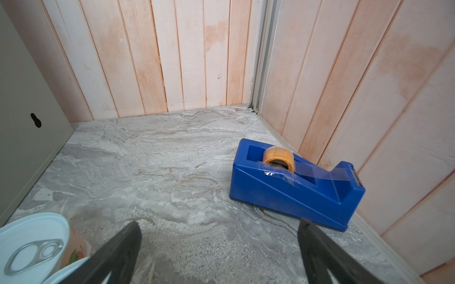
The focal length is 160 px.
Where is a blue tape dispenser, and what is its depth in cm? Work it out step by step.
Position in the image: (295, 187)
Endpoints: (233, 164), (359, 201)
Size in the image = sqrt((359 - 233)^2 + (201 - 164)^2) = 131 px
True size: about 14.6 cm
Depth = focal length * true size / size in the image = 160 * 14.6 / 131 = 17.8 cm
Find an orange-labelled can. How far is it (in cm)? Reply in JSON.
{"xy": [31, 243], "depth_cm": 13.1}
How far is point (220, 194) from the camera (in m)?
0.243
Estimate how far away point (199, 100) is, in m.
0.498
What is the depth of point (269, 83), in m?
0.470
